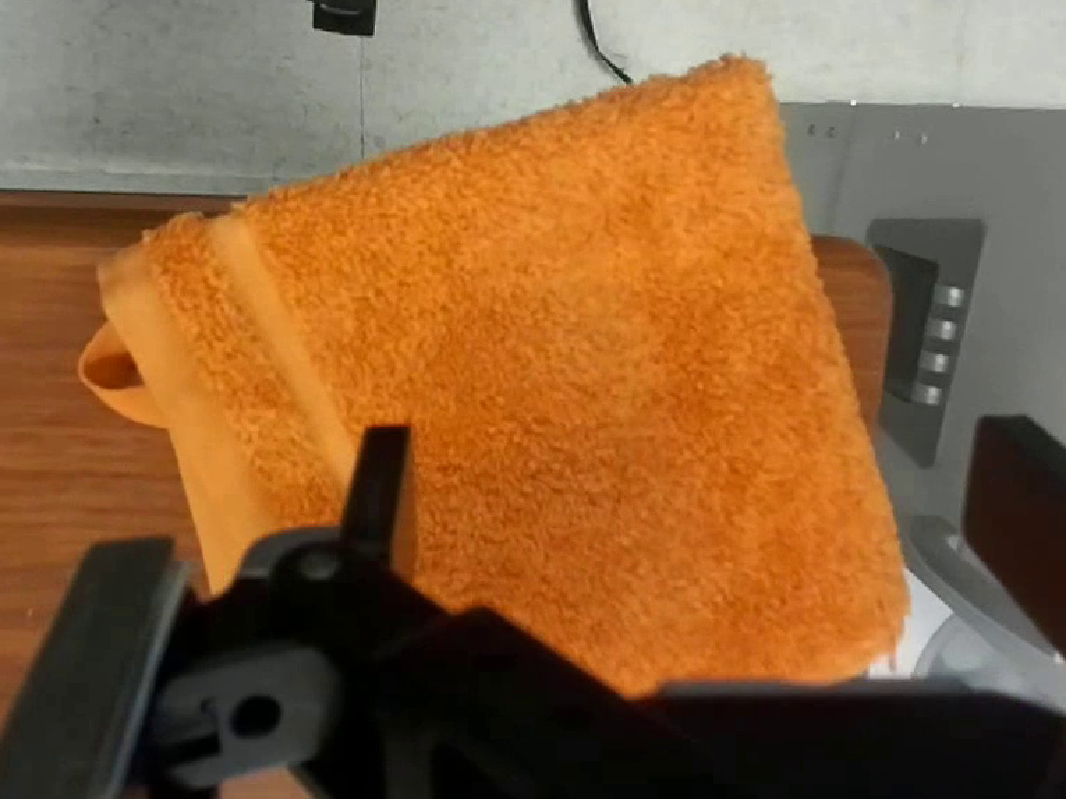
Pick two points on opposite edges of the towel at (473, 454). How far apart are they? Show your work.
Real size: about 17.3 cm
Opposite edges: (198, 531), (843, 352)
Apparent size = sqrt((843 - 198)^2 + (531 - 352)^2) = 669 px
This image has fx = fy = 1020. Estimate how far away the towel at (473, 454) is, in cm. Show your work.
Depth = focal length * real size / apparent size = 1020 * 17.3 / 669 = 26.4 cm
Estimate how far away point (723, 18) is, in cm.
100.9
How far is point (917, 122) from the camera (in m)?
0.607
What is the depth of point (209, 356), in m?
0.250
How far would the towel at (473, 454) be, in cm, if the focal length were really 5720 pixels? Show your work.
Depth = focal length * real size / apparent size = 5720 * 17.3 / 669 = 147.9 cm
